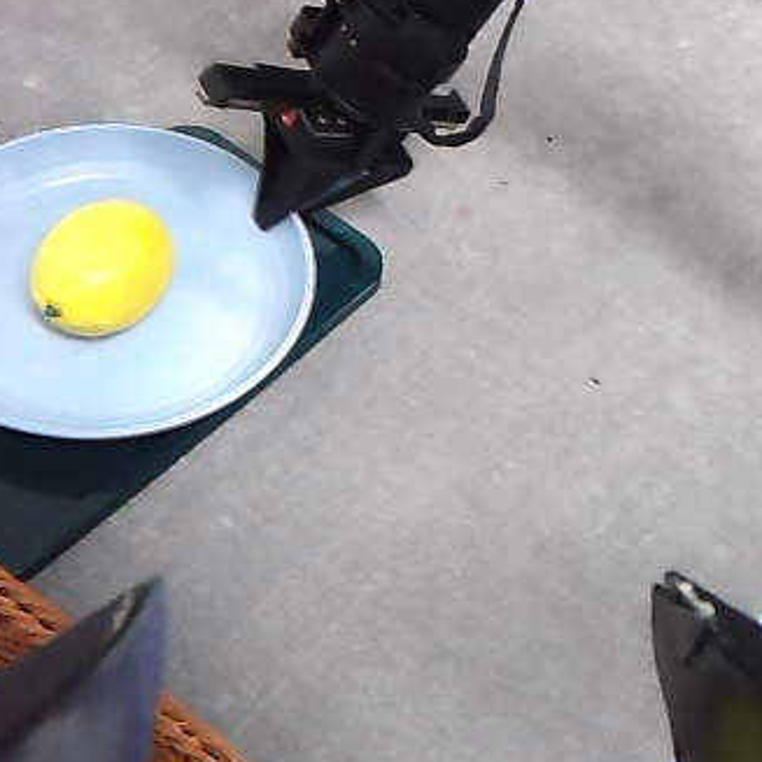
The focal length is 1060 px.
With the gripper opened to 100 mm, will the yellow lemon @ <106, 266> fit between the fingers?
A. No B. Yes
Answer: B.
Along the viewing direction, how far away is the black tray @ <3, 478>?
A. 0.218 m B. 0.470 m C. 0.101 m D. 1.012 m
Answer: B.
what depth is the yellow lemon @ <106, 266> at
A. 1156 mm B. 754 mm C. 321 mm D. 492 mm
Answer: D.
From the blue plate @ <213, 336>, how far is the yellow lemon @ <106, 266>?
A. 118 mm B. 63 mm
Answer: B.
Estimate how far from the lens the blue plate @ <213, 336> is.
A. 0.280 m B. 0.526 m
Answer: B.
